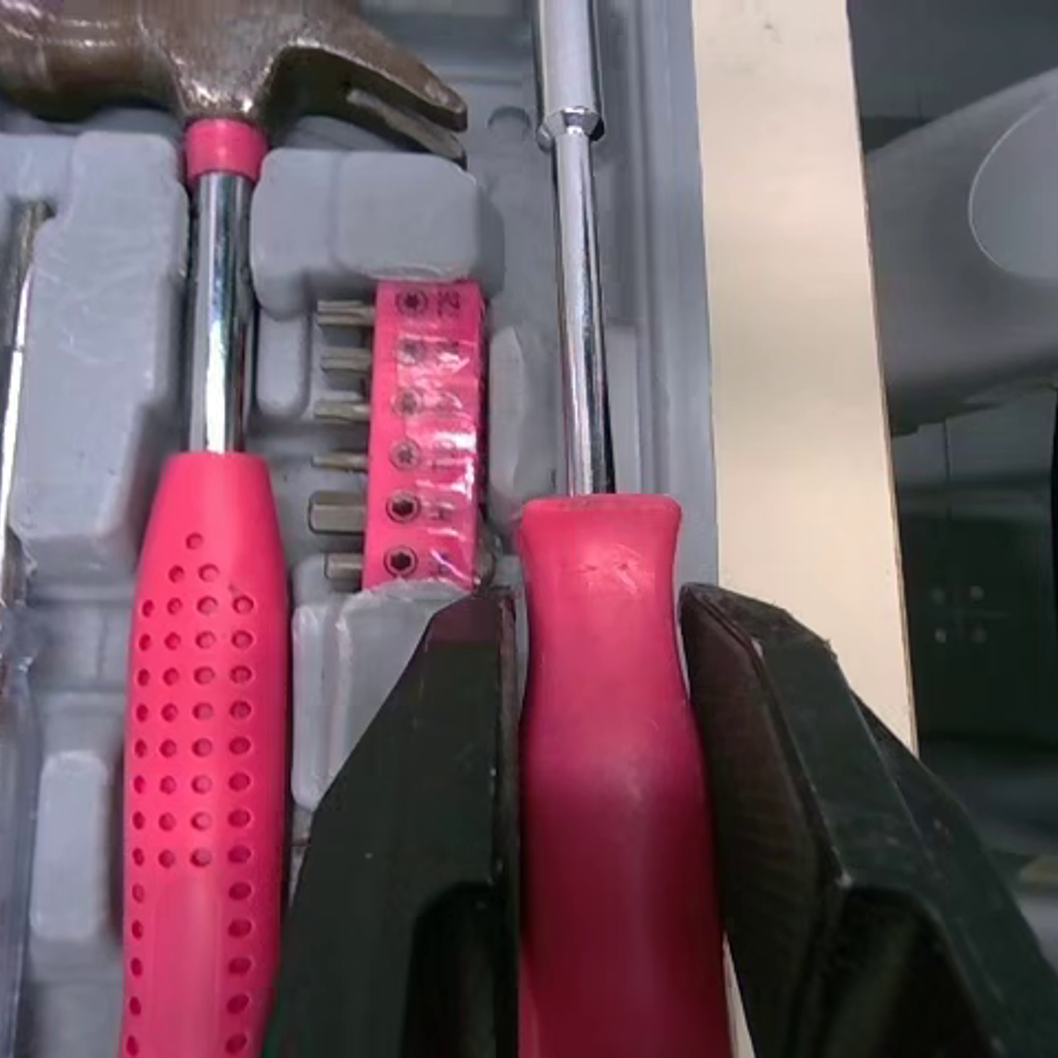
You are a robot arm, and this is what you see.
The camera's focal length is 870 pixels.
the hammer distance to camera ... 115 mm
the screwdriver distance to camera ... 90 mm
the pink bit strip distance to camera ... 124 mm
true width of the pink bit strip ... 16 mm
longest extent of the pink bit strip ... 44 mm
